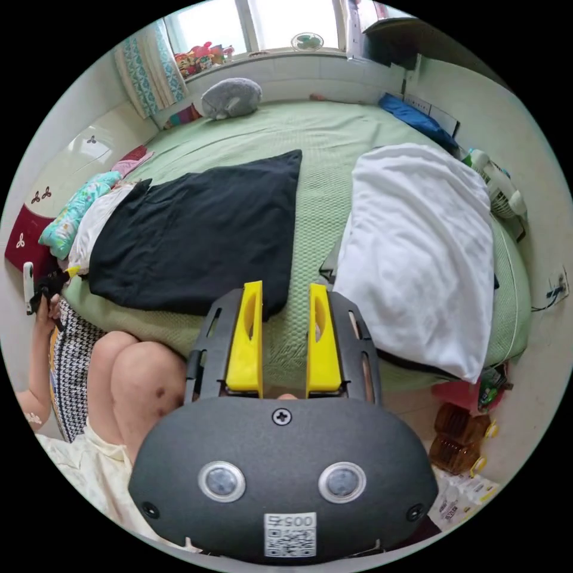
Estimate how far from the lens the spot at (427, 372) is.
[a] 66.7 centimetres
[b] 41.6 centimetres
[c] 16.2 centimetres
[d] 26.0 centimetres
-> [c] 16.2 centimetres
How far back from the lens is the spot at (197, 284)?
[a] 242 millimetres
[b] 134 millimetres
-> [a] 242 millimetres
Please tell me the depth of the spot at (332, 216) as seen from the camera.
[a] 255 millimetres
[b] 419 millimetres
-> [a] 255 millimetres
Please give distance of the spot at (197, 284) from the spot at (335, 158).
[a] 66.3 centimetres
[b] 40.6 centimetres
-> [b] 40.6 centimetres
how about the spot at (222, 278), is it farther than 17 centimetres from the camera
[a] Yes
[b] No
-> [a] Yes
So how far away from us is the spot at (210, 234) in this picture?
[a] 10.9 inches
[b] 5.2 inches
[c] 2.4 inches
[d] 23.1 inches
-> [a] 10.9 inches
